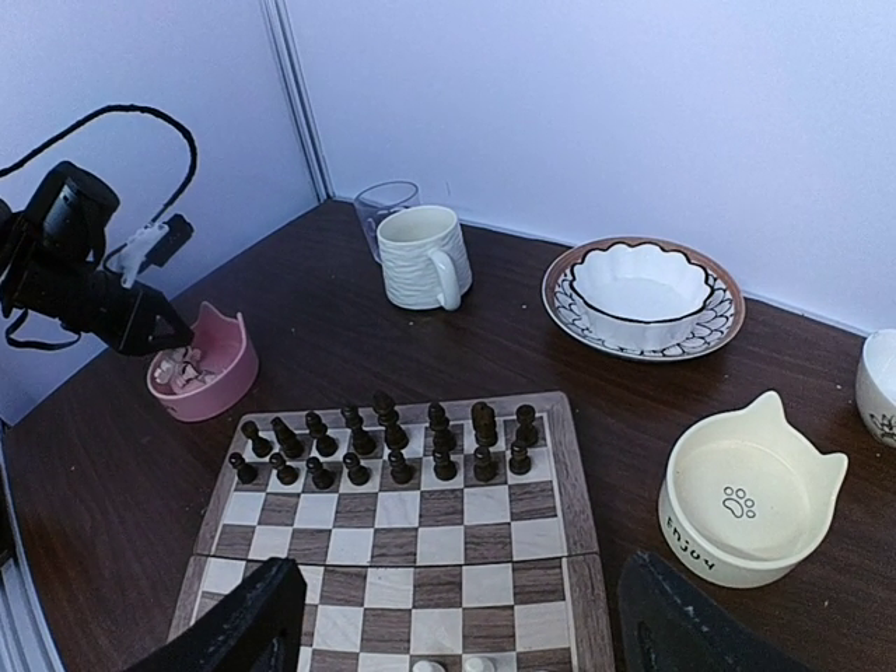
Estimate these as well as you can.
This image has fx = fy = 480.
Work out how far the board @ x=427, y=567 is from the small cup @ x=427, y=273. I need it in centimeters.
30.7 cm
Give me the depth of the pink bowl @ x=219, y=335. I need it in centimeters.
50.8 cm, roughly.
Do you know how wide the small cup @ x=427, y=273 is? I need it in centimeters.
9.0 cm wide.
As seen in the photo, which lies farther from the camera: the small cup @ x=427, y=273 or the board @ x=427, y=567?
The small cup is the farther one.
